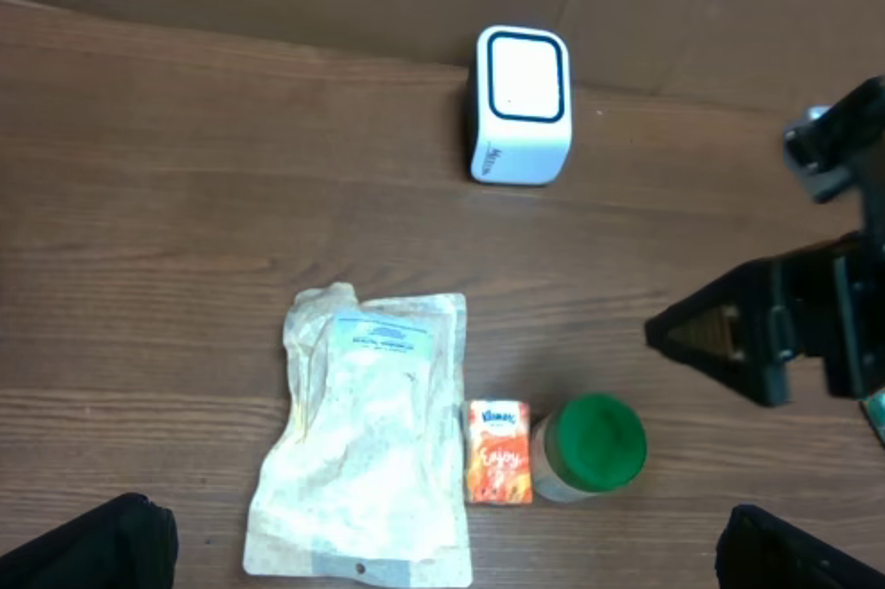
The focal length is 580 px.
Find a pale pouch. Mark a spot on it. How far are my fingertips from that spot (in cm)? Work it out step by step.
Where the fingertips would meet: pixel (435, 529), depth: about 9.5 cm
Pale pouch: pixel (357, 516), depth: about 40.3 cm
Forward = object depth - fingertip depth = 40.3 - 9.5 = 30.8 cm
Right of the fingertips: about -5.7 cm
Down from the fingertips: about 10.0 cm
Total distance = sqrt(forward^2 + right^2 + down^2) = sqrt(30.8^2 + (-5.7)^2 + 10.0^2) = 32.9 cm
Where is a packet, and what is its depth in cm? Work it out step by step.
Position in the image: (497, 418)
Edge pixels: (498, 401), (498, 503)
Apparent size = 503 - 401 = 102 px
Real size: about 7.5 cm
Depth = focal length * real size / apparent size = 580 * 7.5 / 102 = 42.6 cm
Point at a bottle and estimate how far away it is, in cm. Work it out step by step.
Position in the image: (588, 441)
Edge pixels: (531, 461), (644, 431)
Apparent size = sqrt((644 - 531)^2 + (461 - 431)^2) = 117 px
Real size: about 8.2 cm
Depth = focal length * real size / apparent size = 580 * 8.2 / 117 = 40.6 cm
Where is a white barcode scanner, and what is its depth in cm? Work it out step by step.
Position in the image: (520, 70)
Edge pixels: (468, 104), (570, 104)
Apparent size = 570 - 468 = 102 px
Real size: about 9.3 cm
Depth = focal length * real size / apparent size = 580 * 9.3 / 102 = 52.9 cm
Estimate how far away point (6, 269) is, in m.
0.446
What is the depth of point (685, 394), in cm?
51.9
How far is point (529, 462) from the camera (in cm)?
43.9
